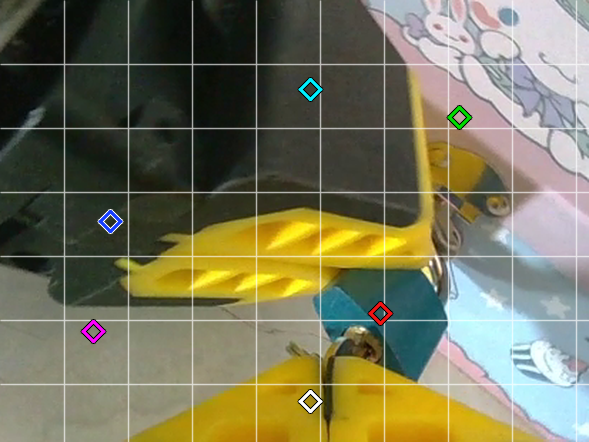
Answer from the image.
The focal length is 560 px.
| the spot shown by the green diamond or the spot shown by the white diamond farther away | The spot shown by the green diamond. |
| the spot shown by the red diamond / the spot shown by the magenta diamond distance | 78 millimetres. |
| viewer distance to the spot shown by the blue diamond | 71 millimetres. |
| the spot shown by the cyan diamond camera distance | 78 millimetres. |
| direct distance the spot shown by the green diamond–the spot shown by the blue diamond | 72 millimetres. |
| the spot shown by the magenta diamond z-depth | 141 millimetres. |
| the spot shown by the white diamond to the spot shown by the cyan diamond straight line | 43 millimetres. |
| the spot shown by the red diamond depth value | 97 millimetres. |
